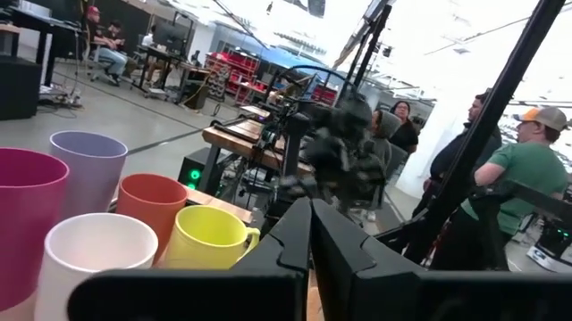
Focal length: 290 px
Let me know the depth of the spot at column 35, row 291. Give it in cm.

About 28 cm.

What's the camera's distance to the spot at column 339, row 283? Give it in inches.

About 3 in.

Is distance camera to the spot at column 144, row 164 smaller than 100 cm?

No.

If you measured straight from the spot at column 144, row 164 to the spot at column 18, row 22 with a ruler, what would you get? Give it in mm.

About 2204 mm.

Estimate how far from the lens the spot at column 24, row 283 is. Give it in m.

About 0.26 m.

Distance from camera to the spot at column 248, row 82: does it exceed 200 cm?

Yes.

